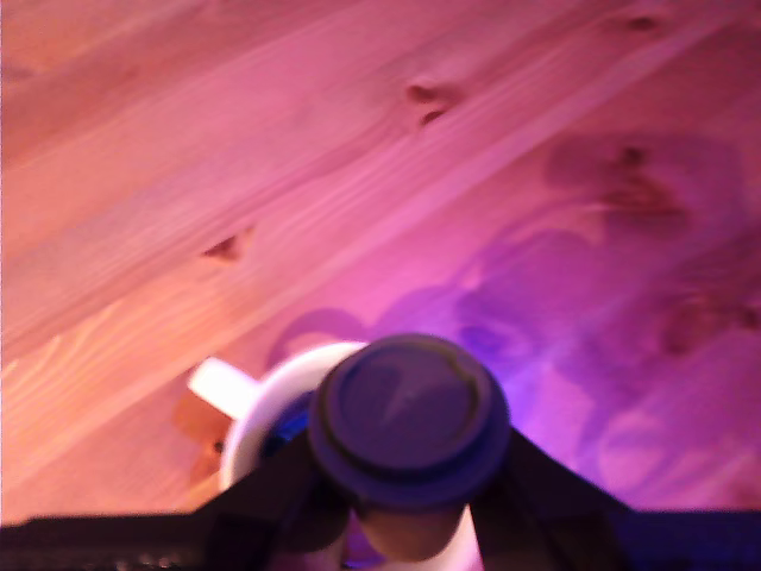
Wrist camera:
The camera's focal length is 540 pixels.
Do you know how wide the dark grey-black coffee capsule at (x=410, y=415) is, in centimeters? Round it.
3 cm.
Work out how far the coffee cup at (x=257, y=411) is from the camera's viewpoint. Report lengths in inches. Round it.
7 in.
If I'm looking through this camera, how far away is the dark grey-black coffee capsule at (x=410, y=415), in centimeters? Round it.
9 cm.
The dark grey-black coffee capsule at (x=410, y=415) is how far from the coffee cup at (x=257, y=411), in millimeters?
98 mm.
